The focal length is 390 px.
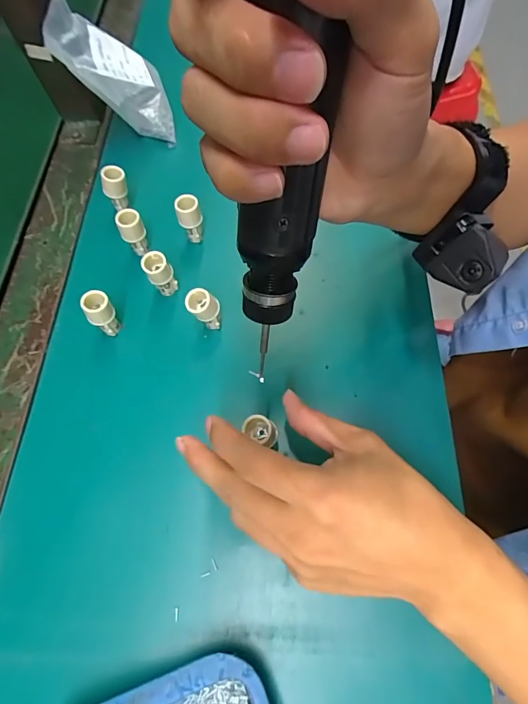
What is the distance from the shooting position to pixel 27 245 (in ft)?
1.168

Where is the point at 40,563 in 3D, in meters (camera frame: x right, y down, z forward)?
(-0.142, 0.134, 0.250)

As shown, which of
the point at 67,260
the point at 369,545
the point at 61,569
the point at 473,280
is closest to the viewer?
the point at 369,545

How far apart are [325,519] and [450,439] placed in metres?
0.142

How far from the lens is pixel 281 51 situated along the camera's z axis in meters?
0.108

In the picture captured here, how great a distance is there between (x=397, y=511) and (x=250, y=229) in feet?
0.457

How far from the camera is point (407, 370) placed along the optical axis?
303 millimetres

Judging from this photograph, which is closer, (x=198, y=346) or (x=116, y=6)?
(x=198, y=346)

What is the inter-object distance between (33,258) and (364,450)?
0.323 meters

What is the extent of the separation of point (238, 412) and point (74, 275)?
186 millimetres

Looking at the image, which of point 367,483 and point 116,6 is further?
point 116,6

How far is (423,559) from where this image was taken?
181mm

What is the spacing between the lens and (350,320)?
0.331 metres

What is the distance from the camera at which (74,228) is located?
359 millimetres

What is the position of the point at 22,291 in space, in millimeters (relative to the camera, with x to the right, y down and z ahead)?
(-206, -51, 336)

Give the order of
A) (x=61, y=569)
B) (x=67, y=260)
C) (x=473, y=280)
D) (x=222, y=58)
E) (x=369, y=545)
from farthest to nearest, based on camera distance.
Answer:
(x=67, y=260) → (x=61, y=569) → (x=473, y=280) → (x=369, y=545) → (x=222, y=58)

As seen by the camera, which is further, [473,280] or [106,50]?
[106,50]

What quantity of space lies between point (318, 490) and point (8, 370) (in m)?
0.262

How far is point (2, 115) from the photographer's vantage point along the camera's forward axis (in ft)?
1.515

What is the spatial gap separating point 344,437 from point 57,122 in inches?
16.93

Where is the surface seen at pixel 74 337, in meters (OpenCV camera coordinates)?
(-0.153, -0.011, 0.318)

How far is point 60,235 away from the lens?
0.359 m

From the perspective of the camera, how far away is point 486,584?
0.586 ft
